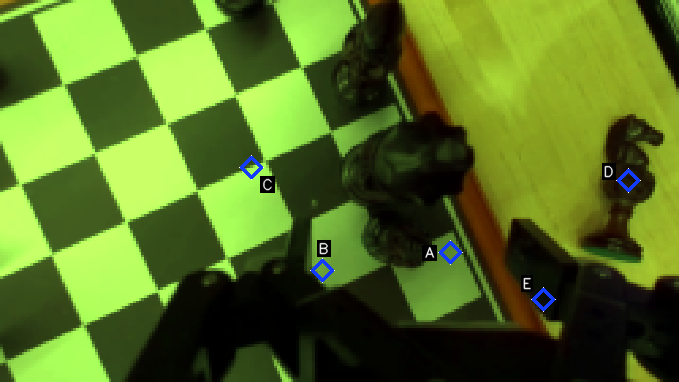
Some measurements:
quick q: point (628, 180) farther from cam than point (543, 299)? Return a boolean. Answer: True
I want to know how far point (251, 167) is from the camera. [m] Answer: I'd say 0.213 m.
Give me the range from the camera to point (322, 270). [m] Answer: It's 0.214 m away.
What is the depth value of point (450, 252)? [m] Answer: I'd estimate 0.221 m.
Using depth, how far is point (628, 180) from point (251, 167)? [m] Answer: Just about 0.226 m.
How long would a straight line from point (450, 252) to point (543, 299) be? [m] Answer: The distance is about 0.089 m.
